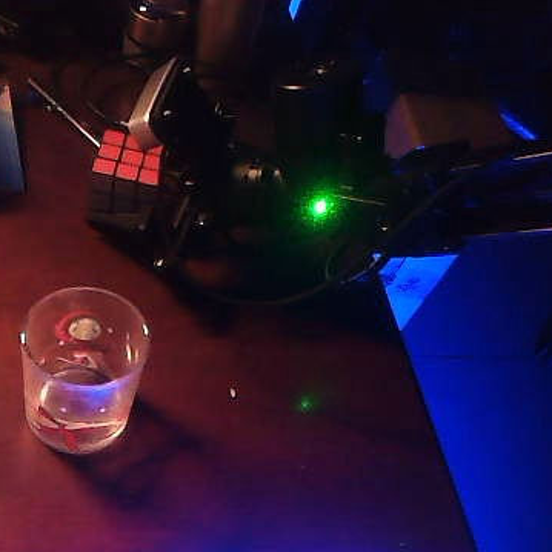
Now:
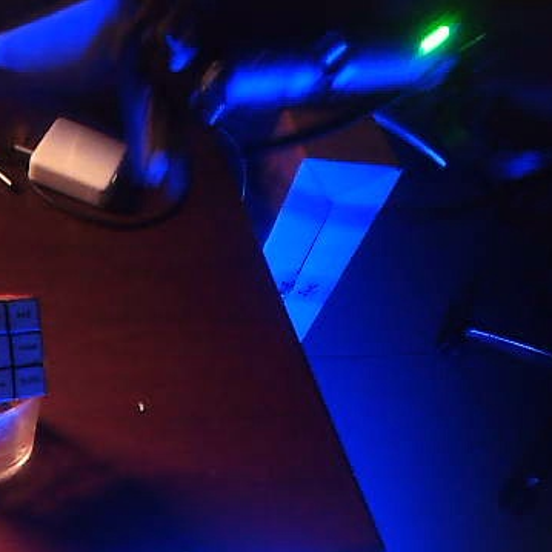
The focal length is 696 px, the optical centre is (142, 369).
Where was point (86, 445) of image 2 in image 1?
[175, 426]
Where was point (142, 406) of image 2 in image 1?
[233, 391]
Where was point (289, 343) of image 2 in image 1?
[391, 338]
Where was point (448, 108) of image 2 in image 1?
moved
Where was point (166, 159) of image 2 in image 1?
moved
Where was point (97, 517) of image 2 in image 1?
[183, 499]
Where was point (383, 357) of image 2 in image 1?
[477, 360]
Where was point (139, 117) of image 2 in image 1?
moved
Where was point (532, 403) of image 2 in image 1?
out of view
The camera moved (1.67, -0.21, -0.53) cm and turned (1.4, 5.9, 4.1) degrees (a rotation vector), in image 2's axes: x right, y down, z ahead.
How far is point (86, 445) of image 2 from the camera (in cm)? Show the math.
In image 1: (175, 426)
Lens distortion: small
Corrected for the turn = (175, 426) rotated by (-1.4, -5.9, -4.1) degrees = (108, 443)
Disparity in x = 108 − 86 = 22 px
Pixels from centre = 108 − 142 = -34 px
Depth = (focal length × move right − pixels from centre × move ahead) / disparity = (696 × 1.67 − (-34) × (-0.53)) / 22 = (1162.32 − 18.02) / 22 = 1144.3 / 22 = 52.0 cm
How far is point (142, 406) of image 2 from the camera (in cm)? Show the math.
In image 1: (233, 391)
Lens distortion: small
Corrected for the turn = (233, 391) rotated by (-1.4, -5.9, -4.1) degrees = (163, 404)
Disparity in x = 163 − 142 = 21 px
Pixels from centre = 163 − 142 = 21 px
Depth = (focal length × move right − pixels from centre × move ahead) / disparity = (696 × 1.67 − 21 × (-0.53)) / 21 = (1162.32 − (-11.13)) / 21 = 1173.45 / 21 = 55.9 cm
